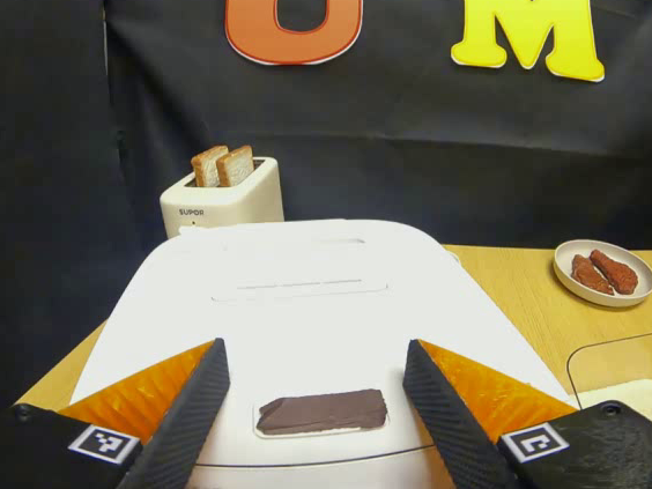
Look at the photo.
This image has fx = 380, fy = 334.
Query: Quick one: depth of pixel (442, 319)?
Result: 0.191 meters.
Query: Report the depth value at pixel (447, 192).
Result: 0.676 meters.
Query: Where along the depth axis is pixel (160, 43), counting from the camera?
Result: 0.574 meters.
Query: Say the depth of pixel (570, 8).
Result: 0.461 meters.
Query: Identify whichever of pixel (516, 302) and pixel (586, 354) lies farther from the camera.
Result: Pixel (516, 302).
Query: Tell me how far into the scene pixel (31, 117) sits, measured from the camera.
Result: 0.474 meters.
Query: Please give distance of pixel (516, 302) from pixel (31, 117).
Result: 0.876 meters.
